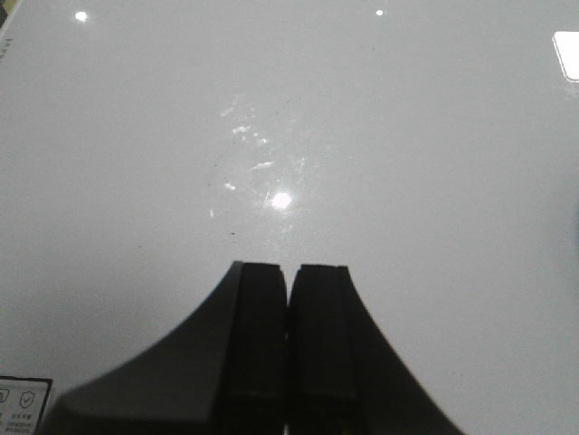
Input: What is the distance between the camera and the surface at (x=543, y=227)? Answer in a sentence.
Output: Seen from the camera, the surface at (x=543, y=227) lies at a depth of 35.4 centimeters.
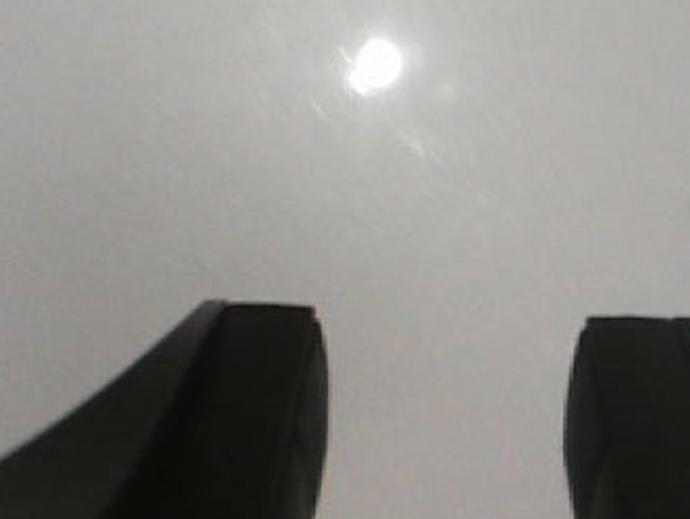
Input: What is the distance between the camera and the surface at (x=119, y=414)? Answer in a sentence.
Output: Seen from the camera, the surface at (x=119, y=414) lies at a depth of 9.4 centimeters.
